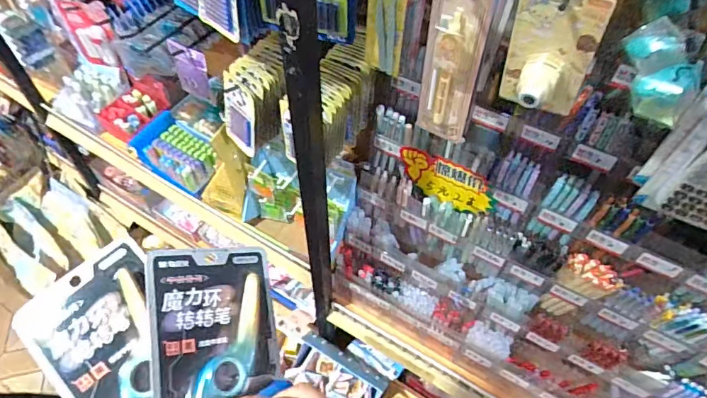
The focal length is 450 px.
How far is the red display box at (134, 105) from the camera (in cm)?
108.3
